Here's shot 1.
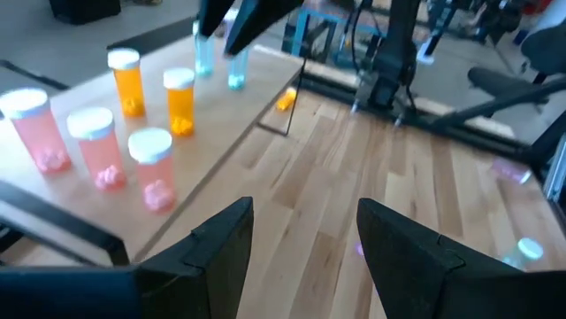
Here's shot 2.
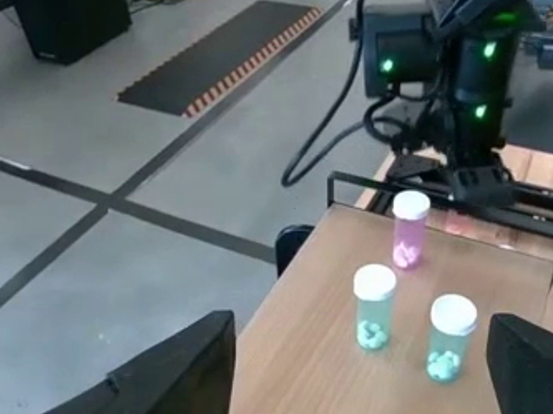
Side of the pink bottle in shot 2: right.
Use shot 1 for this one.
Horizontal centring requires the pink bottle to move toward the right.
